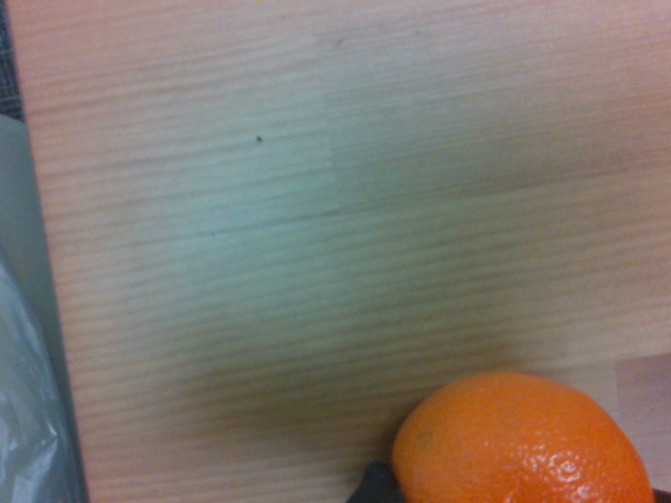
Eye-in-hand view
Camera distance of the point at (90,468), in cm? ~14.4 centimetres
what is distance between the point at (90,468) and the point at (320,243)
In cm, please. ~7.2 centimetres
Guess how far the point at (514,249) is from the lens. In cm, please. ~14.4 centimetres
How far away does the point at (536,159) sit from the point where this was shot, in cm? ~14.7 centimetres
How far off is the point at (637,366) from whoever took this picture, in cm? ~14.5 centimetres
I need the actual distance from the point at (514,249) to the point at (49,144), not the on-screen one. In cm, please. ~10.6 centimetres
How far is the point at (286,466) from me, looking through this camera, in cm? ~14.5 centimetres
